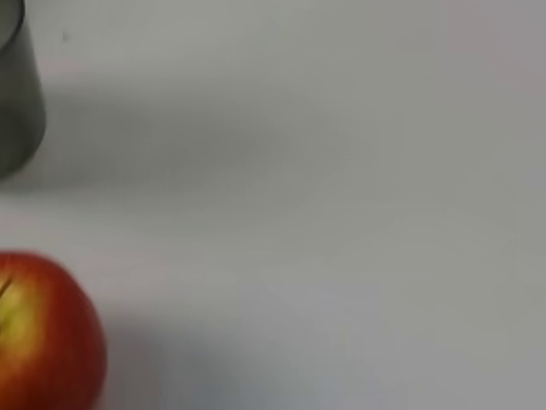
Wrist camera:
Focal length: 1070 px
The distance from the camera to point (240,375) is 18.8 inches.
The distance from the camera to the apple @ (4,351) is 16.0 inches.
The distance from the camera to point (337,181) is 20.6 inches.
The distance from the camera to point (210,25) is 22.2 inches.
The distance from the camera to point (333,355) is 19.0 inches.
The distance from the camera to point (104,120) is 21.1 inches.
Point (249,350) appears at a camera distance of 19.0 inches.
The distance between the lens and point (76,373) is 16.3 inches.
